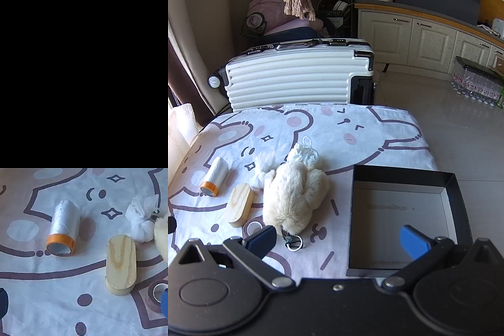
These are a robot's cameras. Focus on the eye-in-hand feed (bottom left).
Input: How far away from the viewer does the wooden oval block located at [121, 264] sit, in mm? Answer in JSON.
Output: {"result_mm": 331}
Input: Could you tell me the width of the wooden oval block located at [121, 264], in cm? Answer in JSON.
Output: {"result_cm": 4.4}
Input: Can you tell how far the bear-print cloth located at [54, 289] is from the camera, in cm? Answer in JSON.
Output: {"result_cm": 34.1}
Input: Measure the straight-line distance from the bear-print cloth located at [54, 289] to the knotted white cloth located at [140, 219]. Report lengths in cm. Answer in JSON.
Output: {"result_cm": 17.5}
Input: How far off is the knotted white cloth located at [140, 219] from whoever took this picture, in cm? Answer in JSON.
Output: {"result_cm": 37.0}
